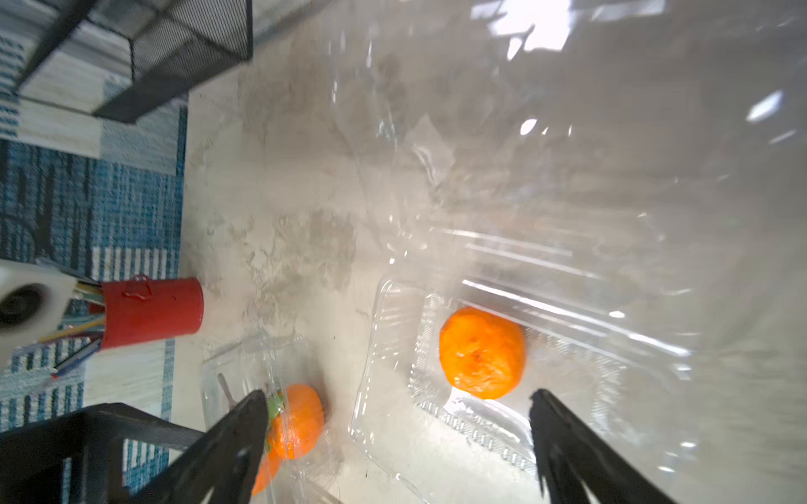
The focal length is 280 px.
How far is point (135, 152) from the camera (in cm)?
52.4
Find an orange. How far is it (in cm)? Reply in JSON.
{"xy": [483, 350], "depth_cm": 18.2}
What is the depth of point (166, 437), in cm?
16.1
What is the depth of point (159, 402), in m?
0.554
